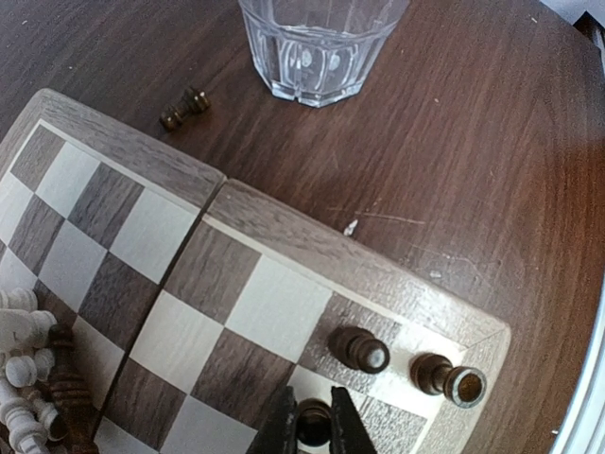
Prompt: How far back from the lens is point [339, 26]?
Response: Roughly 10.6 centimeters

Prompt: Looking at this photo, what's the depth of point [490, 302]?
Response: Roughly 14.8 centimeters

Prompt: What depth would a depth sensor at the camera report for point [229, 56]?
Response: Roughly 16.9 centimeters

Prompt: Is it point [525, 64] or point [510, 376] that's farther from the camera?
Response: Point [525, 64]

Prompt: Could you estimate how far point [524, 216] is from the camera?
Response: Roughly 16.2 centimeters

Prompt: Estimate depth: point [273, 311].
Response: Roughly 11.4 centimeters

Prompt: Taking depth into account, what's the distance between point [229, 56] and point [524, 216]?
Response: Roughly 20.2 centimeters

